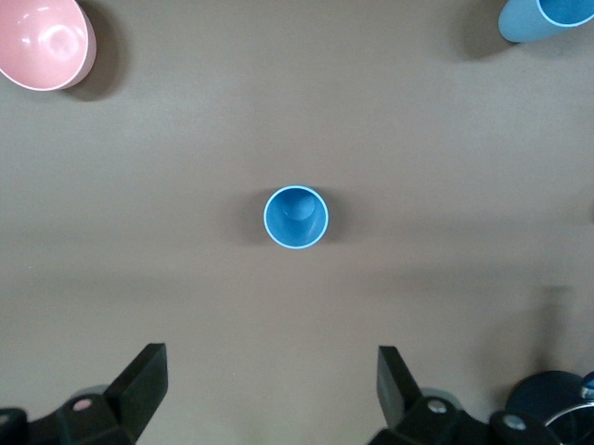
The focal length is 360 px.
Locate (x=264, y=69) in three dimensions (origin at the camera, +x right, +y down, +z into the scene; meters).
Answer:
(-0.048, -0.217, 0.501)

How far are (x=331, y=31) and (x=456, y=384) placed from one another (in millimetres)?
587

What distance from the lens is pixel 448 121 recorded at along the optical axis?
0.509 meters

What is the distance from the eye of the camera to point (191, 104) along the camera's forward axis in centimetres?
51.4

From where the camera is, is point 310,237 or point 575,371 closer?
point 310,237

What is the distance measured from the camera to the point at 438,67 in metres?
0.494

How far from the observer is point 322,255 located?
21.95 inches

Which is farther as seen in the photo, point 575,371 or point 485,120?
point 575,371

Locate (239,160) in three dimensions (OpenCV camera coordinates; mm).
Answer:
(-88, -93, 530)

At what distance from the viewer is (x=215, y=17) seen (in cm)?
48.8

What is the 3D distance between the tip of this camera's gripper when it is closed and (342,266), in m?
0.404

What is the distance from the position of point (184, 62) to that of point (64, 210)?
29.5 centimetres

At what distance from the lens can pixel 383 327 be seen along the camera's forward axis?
580 millimetres

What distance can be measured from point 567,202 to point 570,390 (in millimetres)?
282

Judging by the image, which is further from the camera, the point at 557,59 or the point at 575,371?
the point at 575,371

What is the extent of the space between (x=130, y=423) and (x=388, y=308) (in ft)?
1.646

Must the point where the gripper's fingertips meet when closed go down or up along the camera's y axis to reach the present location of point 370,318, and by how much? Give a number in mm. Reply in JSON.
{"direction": "down", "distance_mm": 92}

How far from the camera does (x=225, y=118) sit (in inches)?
20.36

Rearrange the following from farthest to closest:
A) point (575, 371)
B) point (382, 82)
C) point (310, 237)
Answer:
point (575, 371)
point (382, 82)
point (310, 237)

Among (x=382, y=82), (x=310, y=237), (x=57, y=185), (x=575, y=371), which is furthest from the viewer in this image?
(x=575, y=371)

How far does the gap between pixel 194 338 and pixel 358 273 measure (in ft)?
0.958

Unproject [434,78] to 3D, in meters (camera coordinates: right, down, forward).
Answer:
(0.189, -0.203, 0.497)

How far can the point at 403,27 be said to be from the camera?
48.4 cm

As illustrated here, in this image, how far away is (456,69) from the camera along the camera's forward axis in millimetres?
494

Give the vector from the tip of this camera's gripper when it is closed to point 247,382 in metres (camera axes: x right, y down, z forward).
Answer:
(-0.078, 0.211, 0.446)

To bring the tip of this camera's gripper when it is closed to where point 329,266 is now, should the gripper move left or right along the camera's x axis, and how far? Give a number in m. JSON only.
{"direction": "right", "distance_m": 0.057}

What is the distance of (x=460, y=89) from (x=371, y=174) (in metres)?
0.169
